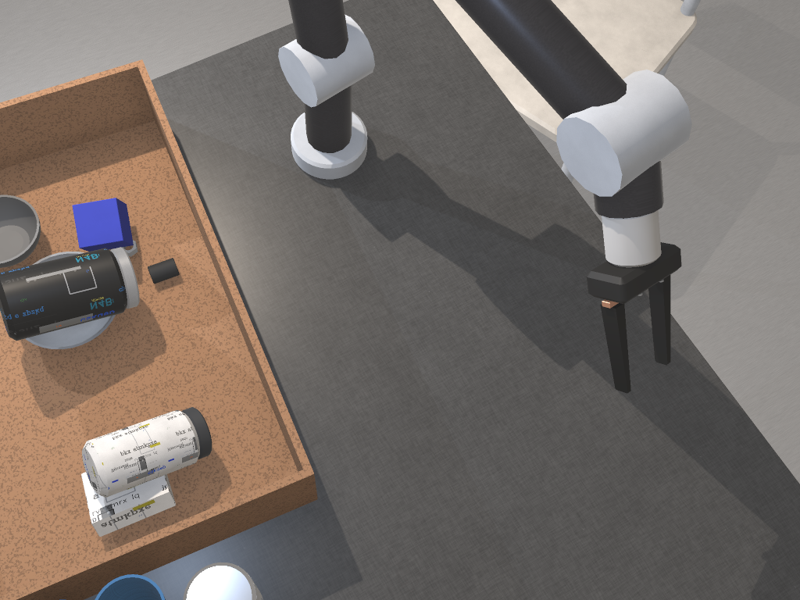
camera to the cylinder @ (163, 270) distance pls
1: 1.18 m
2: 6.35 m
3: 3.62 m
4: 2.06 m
1
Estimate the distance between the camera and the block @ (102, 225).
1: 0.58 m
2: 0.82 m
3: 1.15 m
3
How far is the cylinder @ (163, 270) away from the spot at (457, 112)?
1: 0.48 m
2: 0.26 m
1
